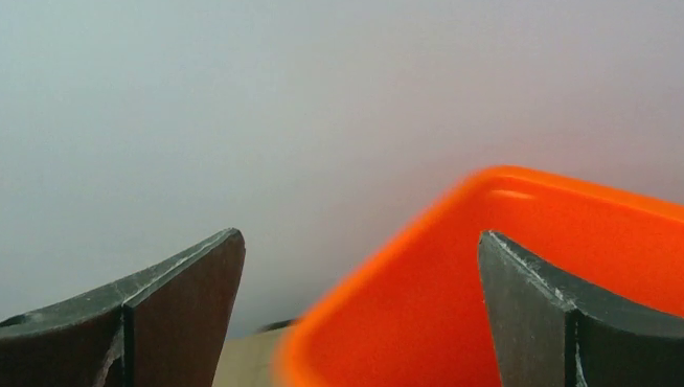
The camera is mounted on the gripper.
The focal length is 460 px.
Could you estimate how far the spot at (118, 20) is from the camera, in centimeters? 46.2 cm.
I want to know how far the spot at (498, 141) is from the camera. I need it in centimeters. 50.9 cm.
In this image, is the spot at (72, 322) over 20 cm away from the camera? Reply YES or NO. NO.
How far back from the lens is the spot at (607, 51), in centimeters? 44.7 cm.
Tell me the distance between the camera and the spot at (481, 178). I need it in centimeters. 44.8 cm.
